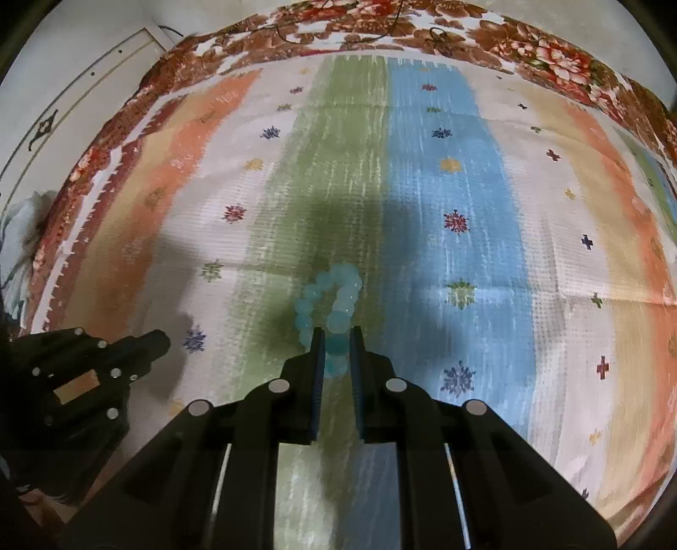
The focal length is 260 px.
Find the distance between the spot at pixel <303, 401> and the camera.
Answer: I'd say 7.1 centimetres.
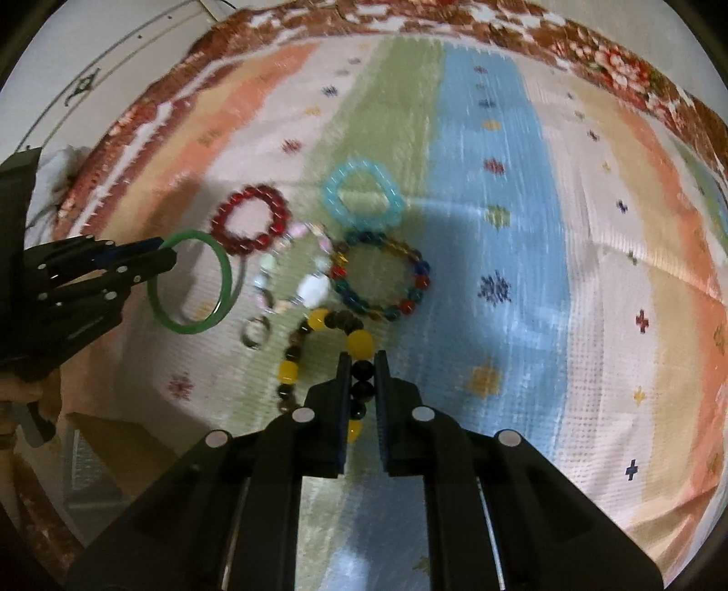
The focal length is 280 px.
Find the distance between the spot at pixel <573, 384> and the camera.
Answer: I'd say 13.4 centimetres.
